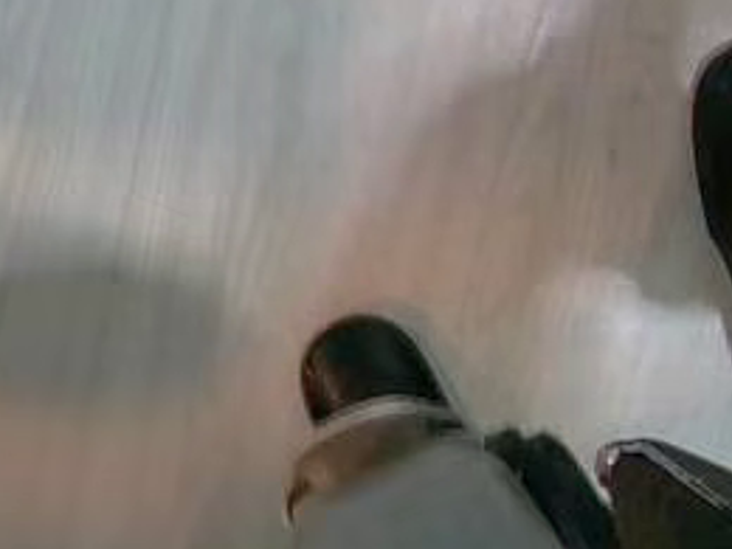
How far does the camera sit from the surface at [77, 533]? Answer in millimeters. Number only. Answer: 612
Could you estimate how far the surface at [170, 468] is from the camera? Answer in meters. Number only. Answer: 0.611
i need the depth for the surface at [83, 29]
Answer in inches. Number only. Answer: 22.6
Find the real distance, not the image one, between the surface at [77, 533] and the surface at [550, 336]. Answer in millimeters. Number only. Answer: 277
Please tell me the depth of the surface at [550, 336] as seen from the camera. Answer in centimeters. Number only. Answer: 61.1
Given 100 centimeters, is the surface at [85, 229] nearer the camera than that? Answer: Yes
